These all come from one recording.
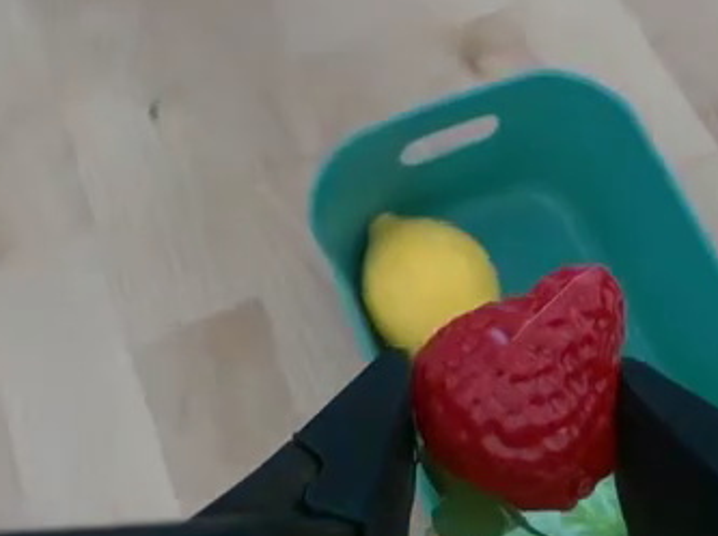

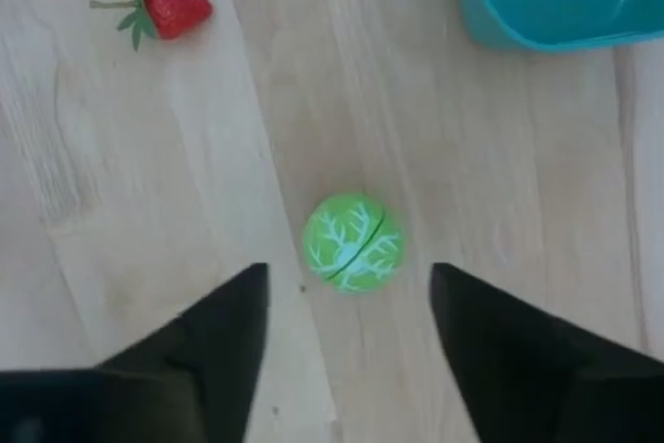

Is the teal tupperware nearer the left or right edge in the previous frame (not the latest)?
right
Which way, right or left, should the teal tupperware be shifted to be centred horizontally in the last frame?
left
